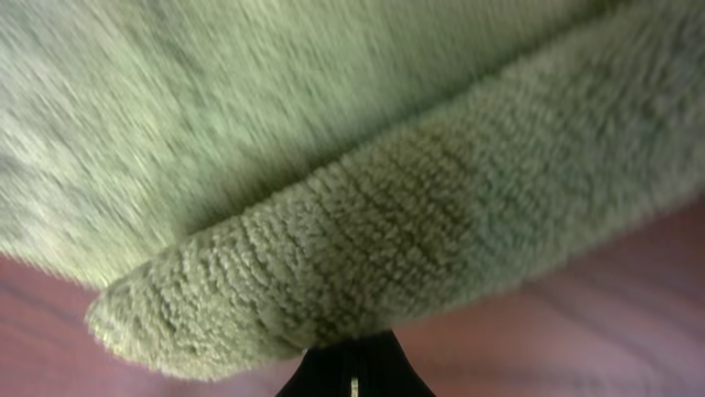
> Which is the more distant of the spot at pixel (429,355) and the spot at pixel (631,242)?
the spot at pixel (429,355)
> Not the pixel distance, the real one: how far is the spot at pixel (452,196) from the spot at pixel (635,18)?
0.050 m
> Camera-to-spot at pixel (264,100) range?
0.088 m
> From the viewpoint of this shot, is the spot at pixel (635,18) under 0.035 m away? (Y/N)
N
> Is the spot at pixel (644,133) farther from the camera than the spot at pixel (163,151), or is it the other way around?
the spot at pixel (163,151)
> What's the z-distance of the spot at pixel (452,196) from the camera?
0.081 m
